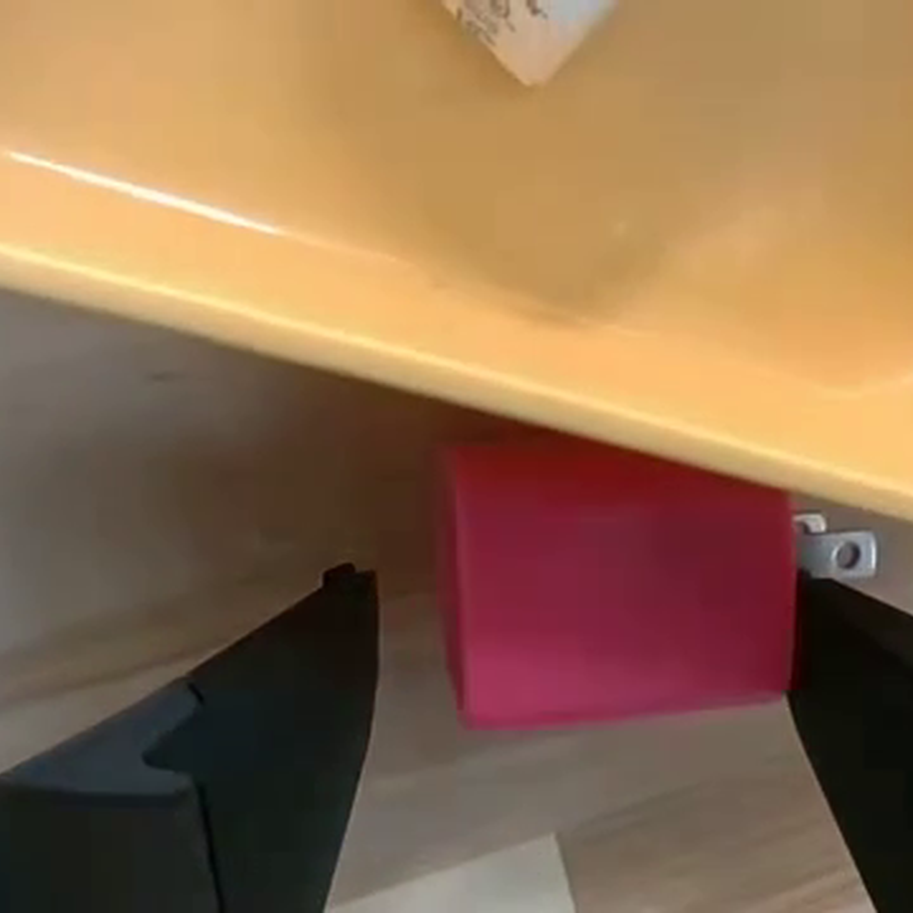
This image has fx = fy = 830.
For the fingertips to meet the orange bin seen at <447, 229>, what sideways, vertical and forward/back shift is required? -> Left: 1.9 centimetres, up: 4.5 centimetres, forward: 2.4 centimetres
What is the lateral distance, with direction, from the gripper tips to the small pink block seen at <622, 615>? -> Right: 0.2 centimetres
